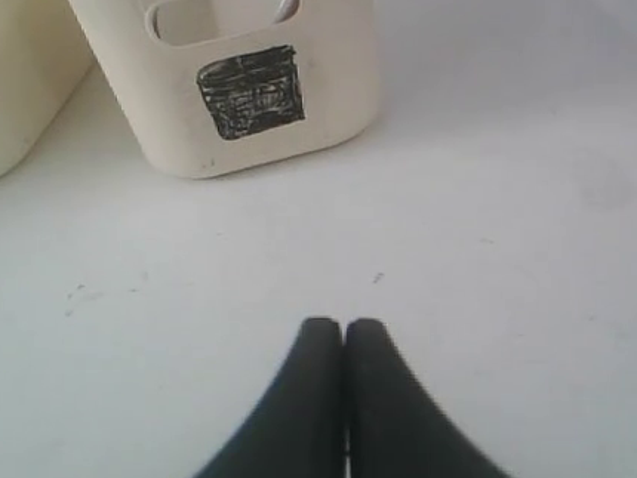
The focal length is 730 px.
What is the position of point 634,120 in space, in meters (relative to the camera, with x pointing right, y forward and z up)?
(0.185, 0.422, 0.069)

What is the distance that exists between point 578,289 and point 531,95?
173mm

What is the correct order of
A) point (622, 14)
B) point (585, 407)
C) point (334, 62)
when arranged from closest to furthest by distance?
point (585, 407)
point (334, 62)
point (622, 14)

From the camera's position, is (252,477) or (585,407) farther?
(585,407)

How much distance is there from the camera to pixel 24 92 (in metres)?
0.52

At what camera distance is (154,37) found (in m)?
0.37

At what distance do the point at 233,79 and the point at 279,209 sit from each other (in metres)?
0.08

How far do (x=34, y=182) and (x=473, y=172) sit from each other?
0.30 metres

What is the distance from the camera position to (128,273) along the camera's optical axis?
1.346ft

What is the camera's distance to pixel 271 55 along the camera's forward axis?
15.45 inches

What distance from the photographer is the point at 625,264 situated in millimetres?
342

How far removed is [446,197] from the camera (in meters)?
0.40

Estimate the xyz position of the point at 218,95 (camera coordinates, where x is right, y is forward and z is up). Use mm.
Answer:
(-57, 408, 81)

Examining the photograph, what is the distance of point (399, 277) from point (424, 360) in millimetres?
53

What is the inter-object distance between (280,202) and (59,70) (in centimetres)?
25.4

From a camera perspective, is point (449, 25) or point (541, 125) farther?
point (449, 25)

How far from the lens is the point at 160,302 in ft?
1.27

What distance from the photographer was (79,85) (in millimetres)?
607

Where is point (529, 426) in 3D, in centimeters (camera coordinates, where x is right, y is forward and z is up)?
(8.2, 29.1, -7.2)

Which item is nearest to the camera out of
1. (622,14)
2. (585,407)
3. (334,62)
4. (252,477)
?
(252,477)

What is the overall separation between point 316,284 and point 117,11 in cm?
16.9

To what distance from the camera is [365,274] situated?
37.1cm

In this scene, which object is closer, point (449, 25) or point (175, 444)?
point (175, 444)
